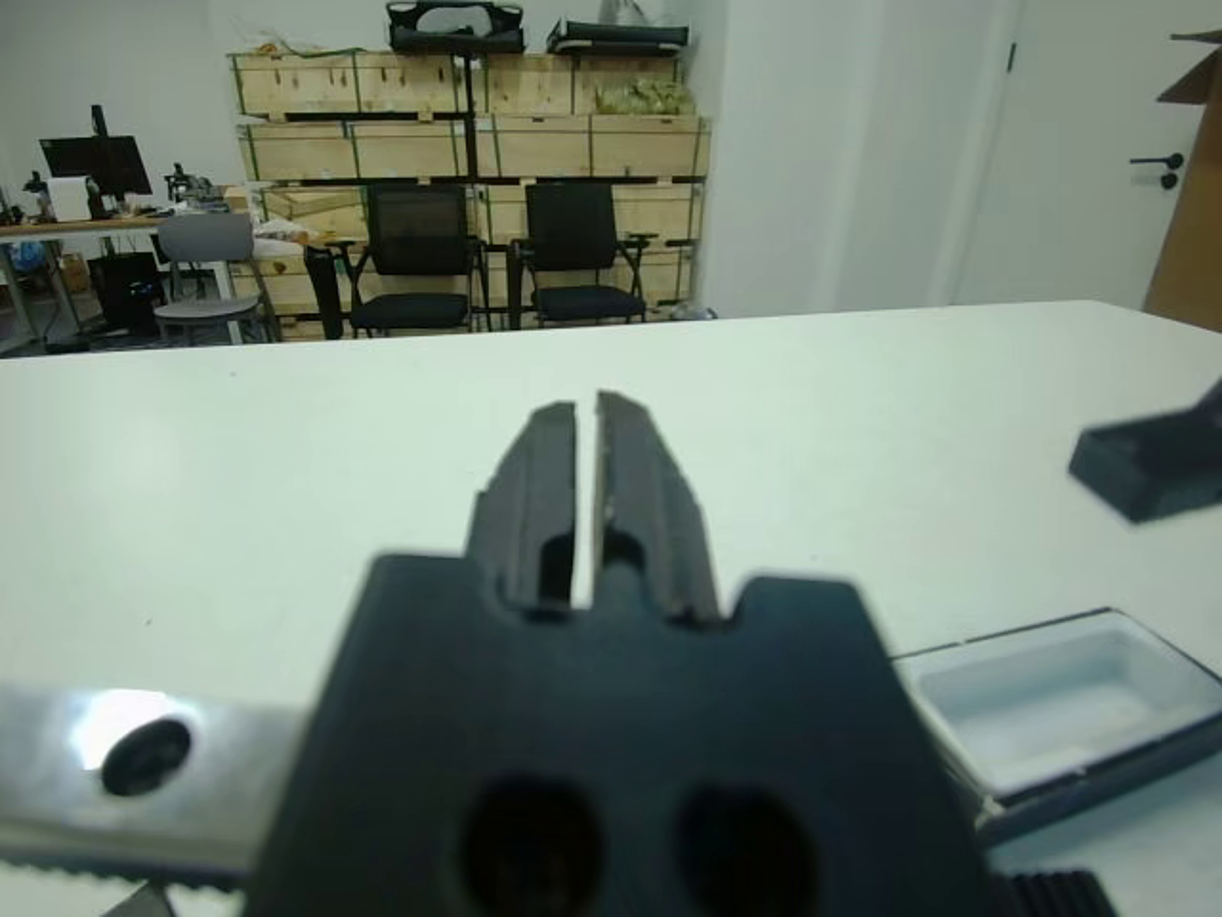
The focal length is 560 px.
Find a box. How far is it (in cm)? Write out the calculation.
Location: (1060, 698)
Edge pixels: (1038, 627), (1109, 796)
Size in pixels = sqrt((1109 - 1038)^2 + (796 - 627)^2) = 183 px
Actual size ≈ 5.5 cm
Depth = focal length * actual size / size in pixels = 560 * 5.5 / 183 = 16.8 cm
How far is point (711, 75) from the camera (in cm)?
239.5
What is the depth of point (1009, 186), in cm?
245.0
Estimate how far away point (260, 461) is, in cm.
34.9
